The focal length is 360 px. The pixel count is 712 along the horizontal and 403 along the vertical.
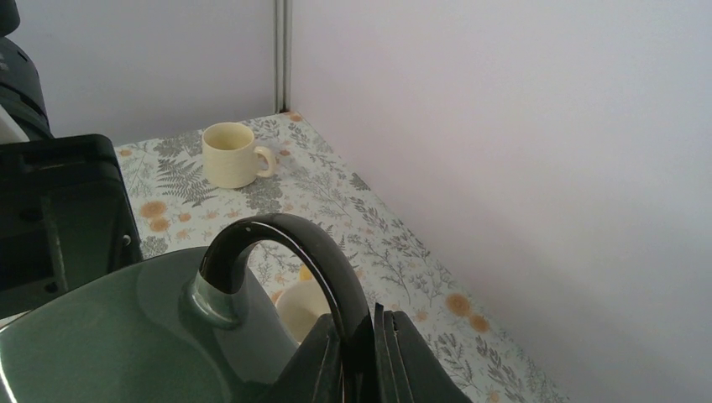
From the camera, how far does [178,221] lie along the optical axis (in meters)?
0.60

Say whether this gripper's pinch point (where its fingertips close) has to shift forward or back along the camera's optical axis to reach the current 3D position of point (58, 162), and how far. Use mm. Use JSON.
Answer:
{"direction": "forward", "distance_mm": 36}

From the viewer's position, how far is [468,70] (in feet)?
1.50

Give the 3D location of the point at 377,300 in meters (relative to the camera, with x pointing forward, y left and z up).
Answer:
(0.547, -0.030, -0.146)

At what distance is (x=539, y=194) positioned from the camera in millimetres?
430

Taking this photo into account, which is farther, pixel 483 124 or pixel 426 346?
pixel 483 124

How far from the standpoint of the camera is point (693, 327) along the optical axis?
0.34 m

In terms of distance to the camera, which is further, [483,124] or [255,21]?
[255,21]

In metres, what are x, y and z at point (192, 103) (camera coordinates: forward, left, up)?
(0.800, 0.368, 0.225)

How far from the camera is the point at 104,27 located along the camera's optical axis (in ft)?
2.05

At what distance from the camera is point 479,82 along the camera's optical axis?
17.76 inches

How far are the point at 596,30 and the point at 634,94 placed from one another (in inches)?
2.71

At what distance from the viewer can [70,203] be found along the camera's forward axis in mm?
121

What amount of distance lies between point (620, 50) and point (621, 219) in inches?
6.36

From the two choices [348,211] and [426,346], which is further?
[348,211]

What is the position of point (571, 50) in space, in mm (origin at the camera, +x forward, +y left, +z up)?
(354, -212, 152)

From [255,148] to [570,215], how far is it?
1.658 feet

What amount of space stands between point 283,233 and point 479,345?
0.52 metres

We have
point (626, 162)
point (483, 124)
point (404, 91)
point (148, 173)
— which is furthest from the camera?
point (148, 173)

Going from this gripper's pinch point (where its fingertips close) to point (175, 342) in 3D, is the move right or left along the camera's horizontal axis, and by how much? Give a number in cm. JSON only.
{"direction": "left", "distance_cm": 4.5}

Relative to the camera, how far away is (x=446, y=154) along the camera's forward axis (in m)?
0.54

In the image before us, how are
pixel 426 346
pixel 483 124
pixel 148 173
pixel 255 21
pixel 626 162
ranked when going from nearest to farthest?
1. pixel 426 346
2. pixel 626 162
3. pixel 483 124
4. pixel 148 173
5. pixel 255 21

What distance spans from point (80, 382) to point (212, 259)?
3.5 cm

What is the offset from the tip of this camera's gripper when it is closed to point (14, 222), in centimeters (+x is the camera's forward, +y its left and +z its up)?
(1.6, 10.9, 2.8)

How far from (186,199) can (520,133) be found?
0.54 meters

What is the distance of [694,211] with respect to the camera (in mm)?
311

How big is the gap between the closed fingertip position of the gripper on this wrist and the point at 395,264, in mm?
515
